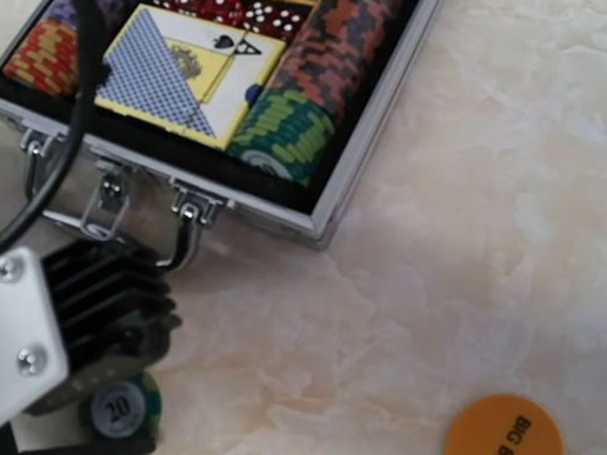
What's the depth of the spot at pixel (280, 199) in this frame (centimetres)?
24.8 cm
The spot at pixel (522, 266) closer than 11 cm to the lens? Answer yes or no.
no
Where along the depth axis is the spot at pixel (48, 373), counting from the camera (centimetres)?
13.2 cm
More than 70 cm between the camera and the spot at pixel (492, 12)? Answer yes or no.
no
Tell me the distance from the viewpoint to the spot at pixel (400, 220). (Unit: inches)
10.7 in
